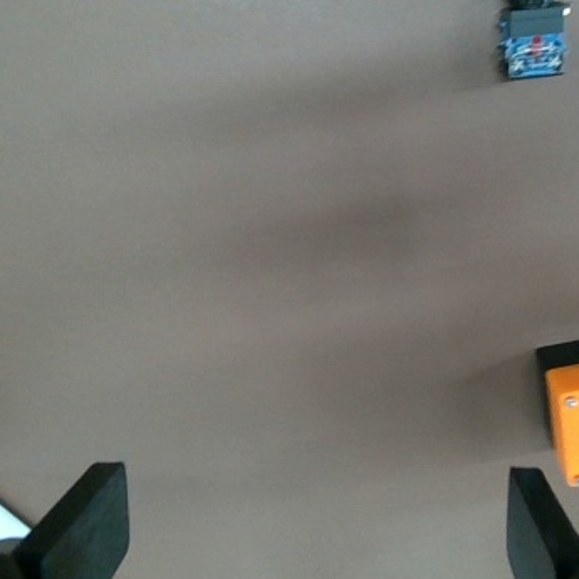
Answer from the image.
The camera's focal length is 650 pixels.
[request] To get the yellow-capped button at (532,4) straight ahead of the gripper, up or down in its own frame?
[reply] The gripper should go up.
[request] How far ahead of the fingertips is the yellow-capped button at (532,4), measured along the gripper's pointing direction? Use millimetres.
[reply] The yellow-capped button at (532,4): 232 millimetres.
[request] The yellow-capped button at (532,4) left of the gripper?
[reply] no
